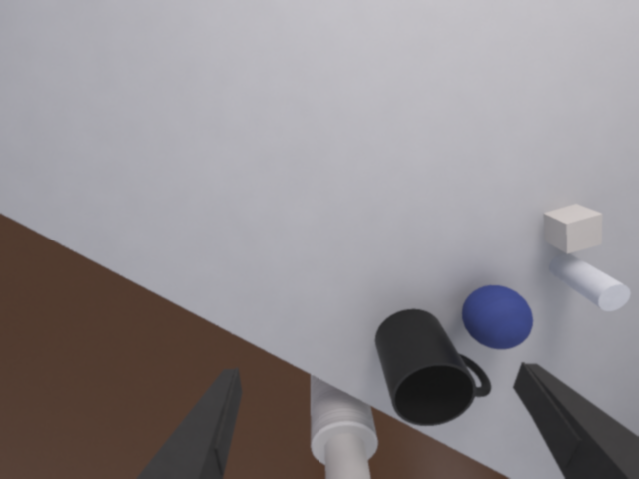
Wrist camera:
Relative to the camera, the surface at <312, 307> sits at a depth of 38 centimetres.
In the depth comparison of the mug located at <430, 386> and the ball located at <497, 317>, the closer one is the ball.
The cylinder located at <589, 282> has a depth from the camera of 32 centimetres.
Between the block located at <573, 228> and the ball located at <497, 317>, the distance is 11 centimetres.
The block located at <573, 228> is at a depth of 32 centimetres.
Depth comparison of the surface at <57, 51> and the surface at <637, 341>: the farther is the surface at <637, 341>.
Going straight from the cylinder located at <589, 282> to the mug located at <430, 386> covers 19 centimetres.
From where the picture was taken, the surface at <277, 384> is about 126 centimetres away.
